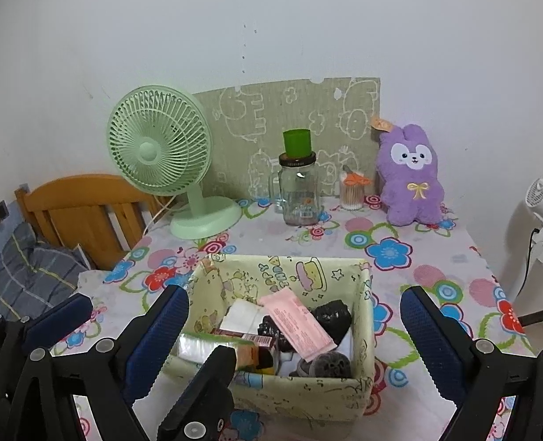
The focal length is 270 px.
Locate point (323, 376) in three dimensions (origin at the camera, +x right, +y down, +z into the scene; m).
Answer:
(0.042, 0.135, 0.204)

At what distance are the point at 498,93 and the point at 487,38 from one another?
0.460 ft

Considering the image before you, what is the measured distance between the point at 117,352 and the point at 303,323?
228 millimetres

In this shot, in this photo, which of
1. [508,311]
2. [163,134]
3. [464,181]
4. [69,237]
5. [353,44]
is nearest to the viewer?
[508,311]

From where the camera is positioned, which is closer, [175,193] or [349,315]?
[349,315]

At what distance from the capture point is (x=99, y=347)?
0.067 metres

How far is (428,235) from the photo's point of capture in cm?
45.2

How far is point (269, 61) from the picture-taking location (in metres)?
0.523

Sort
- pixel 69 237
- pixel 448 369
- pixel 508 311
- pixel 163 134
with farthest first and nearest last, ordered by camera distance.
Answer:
1. pixel 69 237
2. pixel 163 134
3. pixel 508 311
4. pixel 448 369

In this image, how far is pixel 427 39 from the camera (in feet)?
1.378

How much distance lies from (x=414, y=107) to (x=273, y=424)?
63.1 centimetres

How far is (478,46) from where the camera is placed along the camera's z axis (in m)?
0.388

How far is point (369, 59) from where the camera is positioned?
1.572 feet

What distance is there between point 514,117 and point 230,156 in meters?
0.751

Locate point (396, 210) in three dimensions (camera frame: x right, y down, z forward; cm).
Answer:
(24.1, -1.9, 48.8)

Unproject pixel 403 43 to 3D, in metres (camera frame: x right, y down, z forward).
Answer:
(0.276, -0.382, 0.442)

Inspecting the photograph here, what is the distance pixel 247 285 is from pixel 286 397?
161 millimetres

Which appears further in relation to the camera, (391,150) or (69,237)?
(69,237)

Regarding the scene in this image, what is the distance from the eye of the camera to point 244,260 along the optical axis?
0.316 metres

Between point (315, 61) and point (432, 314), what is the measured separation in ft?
1.861

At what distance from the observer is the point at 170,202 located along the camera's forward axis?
2.372 ft

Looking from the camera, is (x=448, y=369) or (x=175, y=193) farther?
(x=175, y=193)

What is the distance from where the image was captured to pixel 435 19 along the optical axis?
1.278 ft
